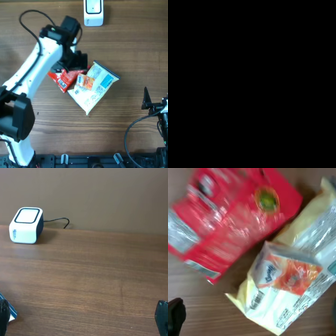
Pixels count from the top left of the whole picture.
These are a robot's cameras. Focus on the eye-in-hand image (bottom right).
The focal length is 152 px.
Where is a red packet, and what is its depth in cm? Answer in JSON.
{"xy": [226, 224], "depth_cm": 14.6}
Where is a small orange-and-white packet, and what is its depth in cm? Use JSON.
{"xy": [289, 273], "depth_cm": 17.2}
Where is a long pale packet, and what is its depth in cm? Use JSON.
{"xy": [333, 238], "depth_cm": 18.7}
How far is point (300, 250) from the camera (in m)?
0.186
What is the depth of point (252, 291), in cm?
19.2
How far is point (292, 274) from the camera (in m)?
0.173
